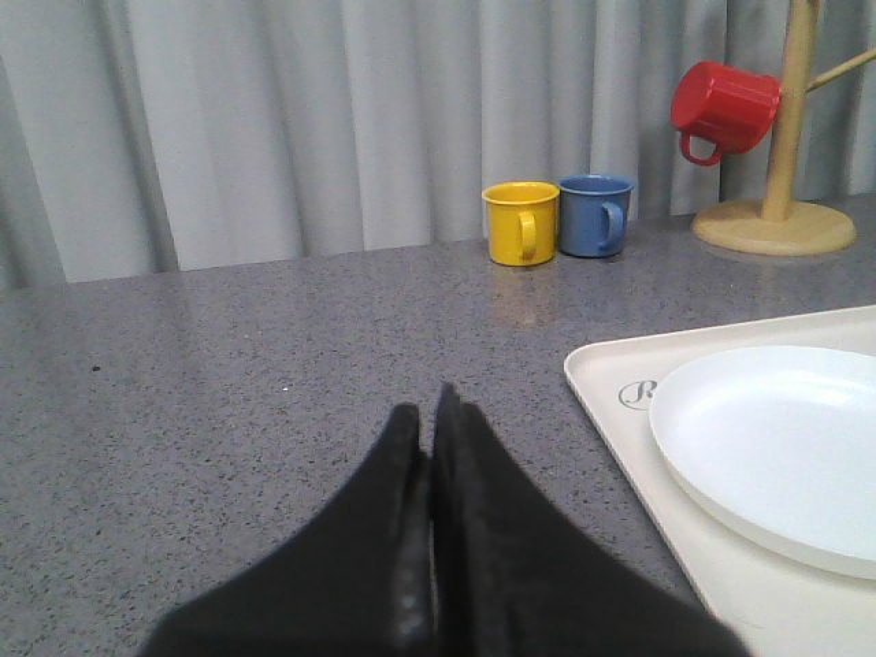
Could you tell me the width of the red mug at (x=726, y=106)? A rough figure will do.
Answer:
93 millimeters.
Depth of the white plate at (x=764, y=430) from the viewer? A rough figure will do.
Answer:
395 millimeters.
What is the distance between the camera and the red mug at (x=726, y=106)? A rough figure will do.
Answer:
612 millimeters.
